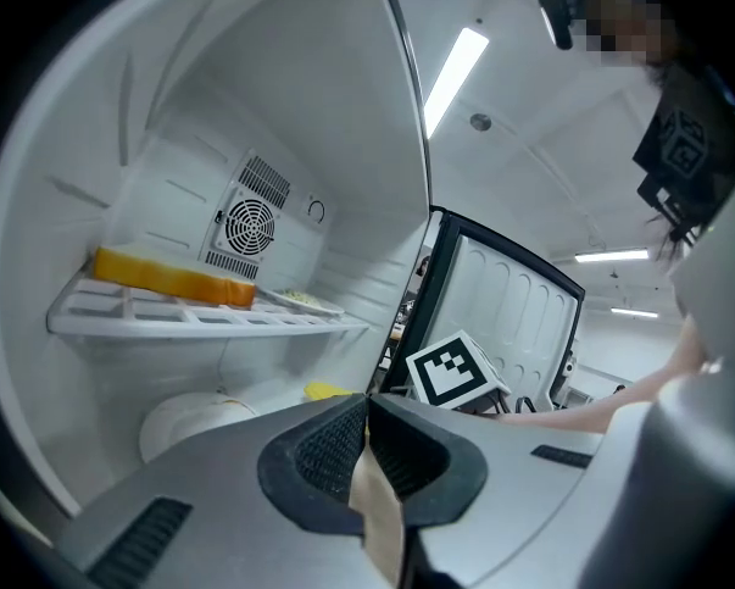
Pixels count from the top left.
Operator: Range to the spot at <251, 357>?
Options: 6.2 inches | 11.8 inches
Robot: 11.8 inches
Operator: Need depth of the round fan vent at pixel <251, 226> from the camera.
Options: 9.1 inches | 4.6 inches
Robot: 9.1 inches
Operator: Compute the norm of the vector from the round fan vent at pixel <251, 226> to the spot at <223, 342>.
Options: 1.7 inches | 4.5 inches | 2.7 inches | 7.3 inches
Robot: 7.3 inches
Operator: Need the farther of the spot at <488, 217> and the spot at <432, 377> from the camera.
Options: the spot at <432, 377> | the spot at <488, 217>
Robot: the spot at <488, 217>
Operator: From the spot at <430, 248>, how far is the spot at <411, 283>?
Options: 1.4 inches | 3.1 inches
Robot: 3.1 inches
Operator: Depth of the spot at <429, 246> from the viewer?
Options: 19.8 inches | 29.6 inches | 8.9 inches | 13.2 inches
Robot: 13.2 inches
